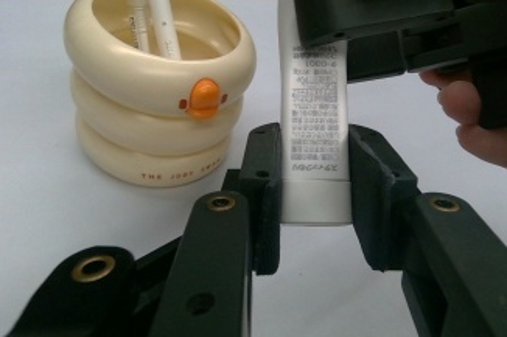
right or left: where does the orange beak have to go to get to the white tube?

right

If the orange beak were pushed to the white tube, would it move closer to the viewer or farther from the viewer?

closer

